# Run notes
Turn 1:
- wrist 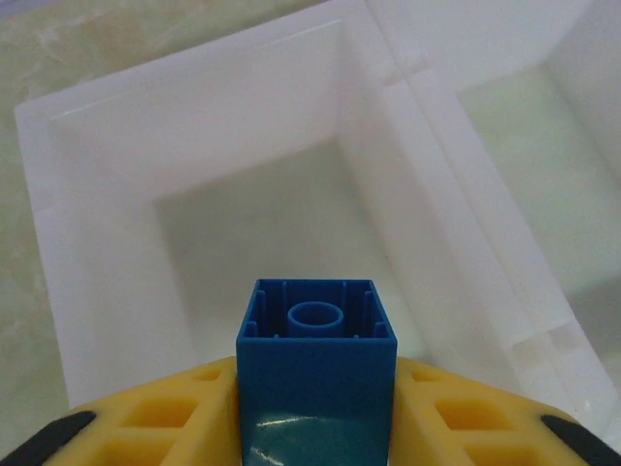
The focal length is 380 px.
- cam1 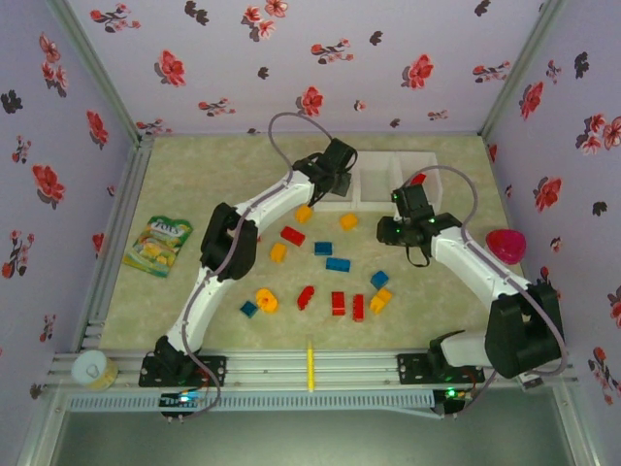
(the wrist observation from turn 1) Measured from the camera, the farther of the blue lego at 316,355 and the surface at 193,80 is the surface at 193,80.
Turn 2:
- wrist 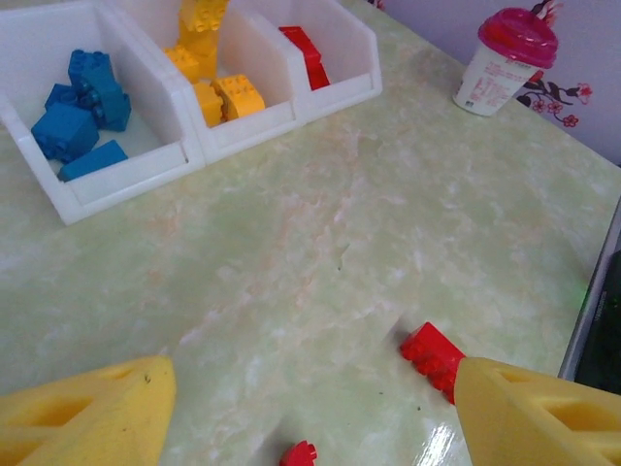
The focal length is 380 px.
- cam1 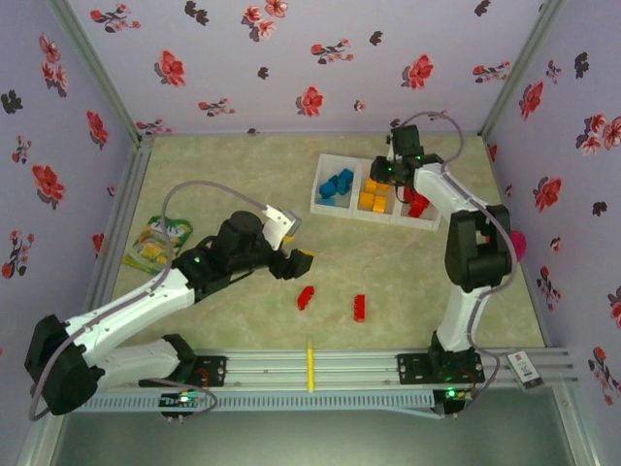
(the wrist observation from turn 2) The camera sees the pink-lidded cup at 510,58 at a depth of 44.7 centimeters.
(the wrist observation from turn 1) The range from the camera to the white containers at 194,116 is 14.1 centimeters.
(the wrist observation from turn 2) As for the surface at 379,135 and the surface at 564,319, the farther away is the surface at 379,135.
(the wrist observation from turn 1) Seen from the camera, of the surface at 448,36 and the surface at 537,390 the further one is the surface at 448,36.
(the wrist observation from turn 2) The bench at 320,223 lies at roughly 36.8 centimeters from the camera.
